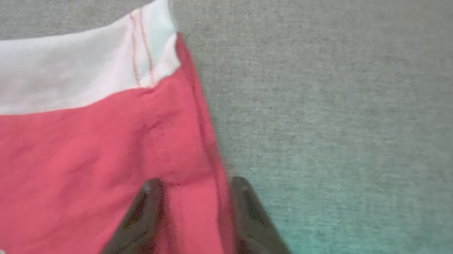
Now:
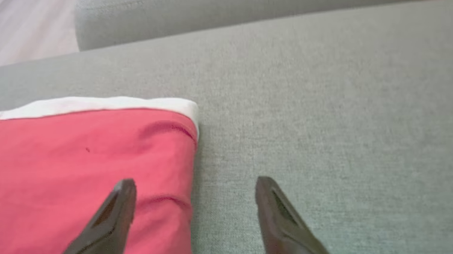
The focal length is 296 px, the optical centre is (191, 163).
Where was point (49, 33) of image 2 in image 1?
out of view
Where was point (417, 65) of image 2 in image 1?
out of view
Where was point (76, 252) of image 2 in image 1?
on the gripper
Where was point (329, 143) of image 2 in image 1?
[309, 212]
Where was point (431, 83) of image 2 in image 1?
out of view
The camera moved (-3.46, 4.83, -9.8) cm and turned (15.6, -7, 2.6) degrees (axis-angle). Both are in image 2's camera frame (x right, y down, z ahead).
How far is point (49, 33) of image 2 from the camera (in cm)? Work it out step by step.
In image 1: out of view, so can't triangulate
Depth by eye ≈ 123.8 cm
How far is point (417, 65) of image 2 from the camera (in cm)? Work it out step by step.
In image 1: out of view, so can't triangulate
Depth by eye ≈ 20.2 cm
